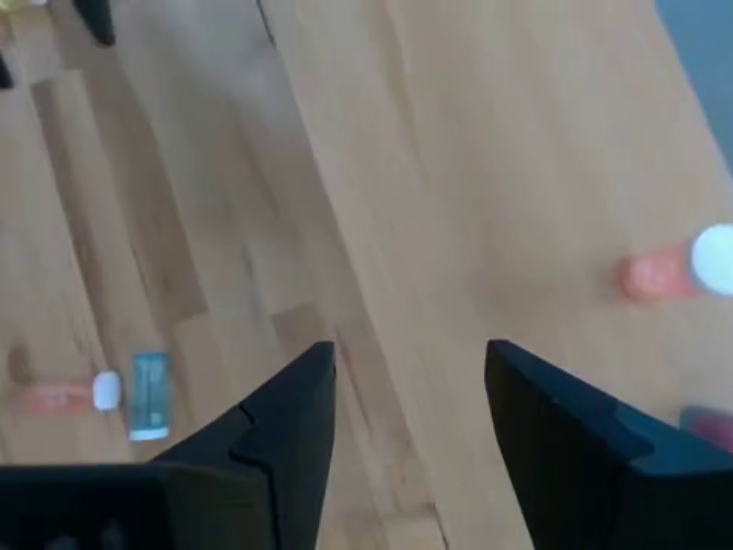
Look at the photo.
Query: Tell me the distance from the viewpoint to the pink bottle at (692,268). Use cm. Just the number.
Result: 18.3
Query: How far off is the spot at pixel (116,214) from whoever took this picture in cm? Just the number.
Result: 39.8
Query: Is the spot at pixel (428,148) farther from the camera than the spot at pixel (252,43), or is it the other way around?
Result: spot at pixel (252,43)
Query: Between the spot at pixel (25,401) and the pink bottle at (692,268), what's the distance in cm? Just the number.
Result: 44.5
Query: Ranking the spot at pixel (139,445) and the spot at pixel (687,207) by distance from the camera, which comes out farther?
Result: spot at pixel (139,445)
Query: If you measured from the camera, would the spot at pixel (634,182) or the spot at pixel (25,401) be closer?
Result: spot at pixel (634,182)
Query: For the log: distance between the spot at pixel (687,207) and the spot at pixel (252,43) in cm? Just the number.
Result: 34.6
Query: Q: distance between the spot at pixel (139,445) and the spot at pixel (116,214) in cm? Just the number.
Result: 18.2
